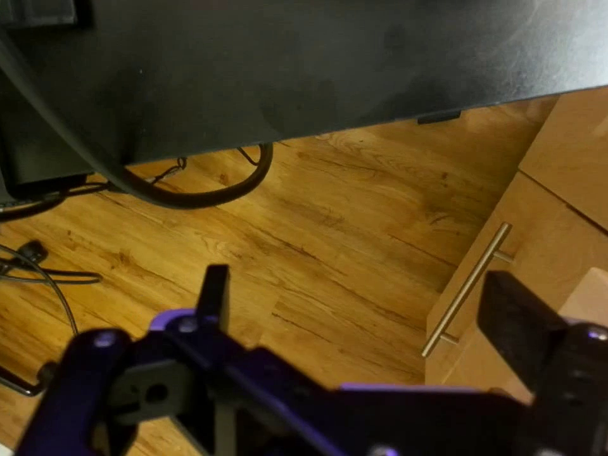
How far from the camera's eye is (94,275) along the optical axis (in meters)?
1.18

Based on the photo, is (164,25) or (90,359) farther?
(164,25)

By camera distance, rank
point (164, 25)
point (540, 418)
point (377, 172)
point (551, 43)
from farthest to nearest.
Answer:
point (377, 172)
point (164, 25)
point (551, 43)
point (540, 418)

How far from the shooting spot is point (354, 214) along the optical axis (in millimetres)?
961

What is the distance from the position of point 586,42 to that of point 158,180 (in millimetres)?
985

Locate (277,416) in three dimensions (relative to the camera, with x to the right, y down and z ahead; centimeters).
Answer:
(-0.5, 3.3, 8.1)

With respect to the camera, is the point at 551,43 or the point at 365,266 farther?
the point at 365,266

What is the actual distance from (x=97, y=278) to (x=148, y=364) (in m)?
1.19

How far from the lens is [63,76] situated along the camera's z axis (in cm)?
24.0

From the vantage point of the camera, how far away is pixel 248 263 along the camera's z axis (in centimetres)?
105.6

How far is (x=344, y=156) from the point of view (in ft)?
3.07

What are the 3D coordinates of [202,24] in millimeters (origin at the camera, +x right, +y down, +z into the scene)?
(-47, -94, 212)

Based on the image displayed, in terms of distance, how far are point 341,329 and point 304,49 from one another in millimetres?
893

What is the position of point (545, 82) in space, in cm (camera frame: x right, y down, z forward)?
(9.2, -5.6, 18.4)

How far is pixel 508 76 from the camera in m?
0.19

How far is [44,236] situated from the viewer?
1.20 metres

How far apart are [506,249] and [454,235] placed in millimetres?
298

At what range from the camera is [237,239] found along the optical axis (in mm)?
1048

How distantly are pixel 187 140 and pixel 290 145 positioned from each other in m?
0.74

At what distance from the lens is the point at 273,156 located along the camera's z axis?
972 mm

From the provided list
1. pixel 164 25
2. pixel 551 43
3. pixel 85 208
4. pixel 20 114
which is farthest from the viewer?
pixel 85 208

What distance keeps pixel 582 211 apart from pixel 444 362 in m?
0.26
